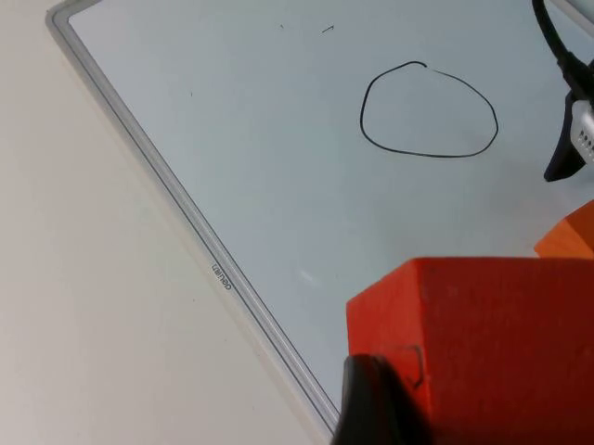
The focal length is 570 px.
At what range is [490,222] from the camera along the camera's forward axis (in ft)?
1.364

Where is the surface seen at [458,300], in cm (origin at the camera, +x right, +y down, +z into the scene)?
(2.8, 1.2, 10.0)

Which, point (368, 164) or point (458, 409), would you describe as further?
point (368, 164)

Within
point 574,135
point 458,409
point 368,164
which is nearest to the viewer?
point 458,409

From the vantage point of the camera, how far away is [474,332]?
98 millimetres

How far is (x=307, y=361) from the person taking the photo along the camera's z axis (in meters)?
0.374

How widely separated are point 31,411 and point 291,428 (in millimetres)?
165

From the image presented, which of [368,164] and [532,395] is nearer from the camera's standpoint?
[532,395]

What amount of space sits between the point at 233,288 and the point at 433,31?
0.929 feet

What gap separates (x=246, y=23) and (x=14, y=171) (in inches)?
8.81

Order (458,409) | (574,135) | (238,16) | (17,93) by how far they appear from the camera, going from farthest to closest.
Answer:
(238,16)
(17,93)
(574,135)
(458,409)

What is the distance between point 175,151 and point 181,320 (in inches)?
5.26

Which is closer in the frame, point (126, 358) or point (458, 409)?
point (458, 409)

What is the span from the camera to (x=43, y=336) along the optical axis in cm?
38.1

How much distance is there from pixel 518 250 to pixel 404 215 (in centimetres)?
8.3

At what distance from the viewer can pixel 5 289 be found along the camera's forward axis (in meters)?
0.395

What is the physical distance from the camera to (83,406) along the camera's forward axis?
1.191ft

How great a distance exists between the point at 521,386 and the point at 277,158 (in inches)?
13.99

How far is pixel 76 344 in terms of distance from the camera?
1.245 feet

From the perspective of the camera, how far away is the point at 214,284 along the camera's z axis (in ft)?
1.303

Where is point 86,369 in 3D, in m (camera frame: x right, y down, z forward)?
(-0.139, 0.089, 0.373)

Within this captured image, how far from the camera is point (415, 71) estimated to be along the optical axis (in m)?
0.472

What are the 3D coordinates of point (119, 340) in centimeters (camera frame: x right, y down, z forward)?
(-12.0, 7.2, 38.1)
